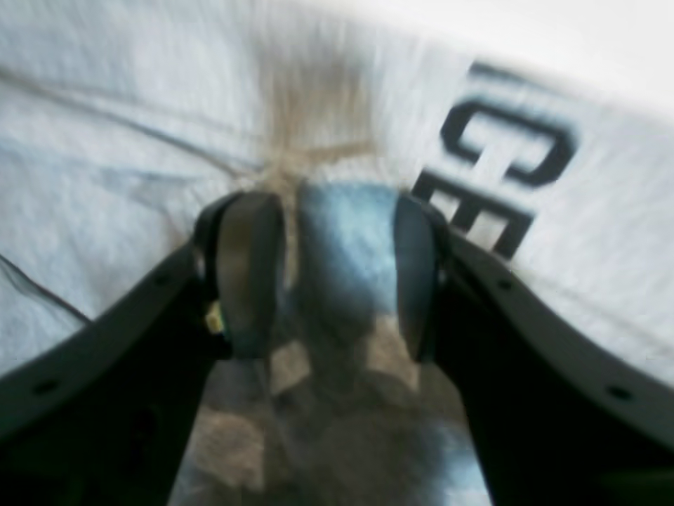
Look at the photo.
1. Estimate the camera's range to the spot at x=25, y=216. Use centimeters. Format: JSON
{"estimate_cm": 16.5}
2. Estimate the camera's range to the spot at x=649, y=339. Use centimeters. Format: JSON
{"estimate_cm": 11.2}
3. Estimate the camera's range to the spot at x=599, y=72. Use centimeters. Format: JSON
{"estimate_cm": 10.4}
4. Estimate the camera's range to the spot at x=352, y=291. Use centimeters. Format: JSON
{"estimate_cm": 12.7}
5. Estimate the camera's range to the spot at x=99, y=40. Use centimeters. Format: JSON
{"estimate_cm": 14.1}
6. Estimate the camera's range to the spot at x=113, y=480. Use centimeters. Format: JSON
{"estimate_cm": 6.1}
